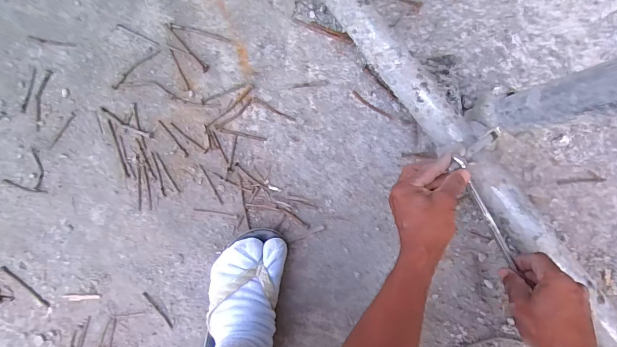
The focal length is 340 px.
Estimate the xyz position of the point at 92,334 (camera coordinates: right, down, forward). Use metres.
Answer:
(-0.361, 0.270, 0.575)

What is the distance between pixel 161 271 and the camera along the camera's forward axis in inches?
22.08

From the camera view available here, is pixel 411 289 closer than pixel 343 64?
Yes

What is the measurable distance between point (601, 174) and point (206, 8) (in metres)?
0.67

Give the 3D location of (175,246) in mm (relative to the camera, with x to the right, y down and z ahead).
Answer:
(-218, 120, 562)

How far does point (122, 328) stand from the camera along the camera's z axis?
1.880 ft

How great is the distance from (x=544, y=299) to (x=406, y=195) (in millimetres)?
177

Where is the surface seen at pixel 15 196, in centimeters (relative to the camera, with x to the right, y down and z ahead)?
(-49.2, 3.9, 57.7)

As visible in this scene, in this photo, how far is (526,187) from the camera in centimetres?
54.0

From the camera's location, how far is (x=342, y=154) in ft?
1.80

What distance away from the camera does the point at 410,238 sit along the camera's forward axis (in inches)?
14.46

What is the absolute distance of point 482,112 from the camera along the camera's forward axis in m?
0.44

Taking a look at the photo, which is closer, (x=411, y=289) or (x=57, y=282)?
(x=411, y=289)

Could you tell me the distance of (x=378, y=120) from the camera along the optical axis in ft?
1.78

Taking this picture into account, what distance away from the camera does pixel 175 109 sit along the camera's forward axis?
556 millimetres

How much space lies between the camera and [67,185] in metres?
0.57

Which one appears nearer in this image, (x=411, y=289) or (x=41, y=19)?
(x=411, y=289)

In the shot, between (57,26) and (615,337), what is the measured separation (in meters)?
0.93

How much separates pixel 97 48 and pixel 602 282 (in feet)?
2.91

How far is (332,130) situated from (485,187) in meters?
0.23

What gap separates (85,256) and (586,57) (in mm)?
862
